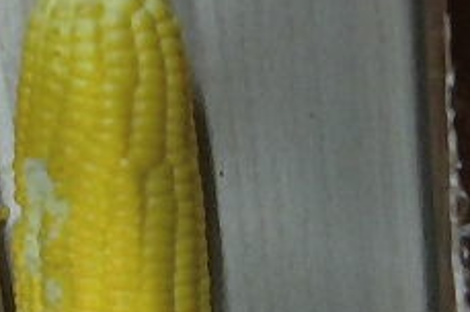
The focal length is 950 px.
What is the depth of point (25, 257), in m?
0.228
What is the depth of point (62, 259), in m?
0.220
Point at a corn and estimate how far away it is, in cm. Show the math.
Position in the image: (109, 239)
Edge pixels: (10, 234), (205, 224)
Size in the image = sqrt((205 - 10)**2 + (234 - 224)**2) = 195 px
Actual size ~ 4.7 cm
Distance from the camera = focal length * actual size / size in the image = 950 * 4.7 / 195 = 22.9 cm
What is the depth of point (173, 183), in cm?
22.0
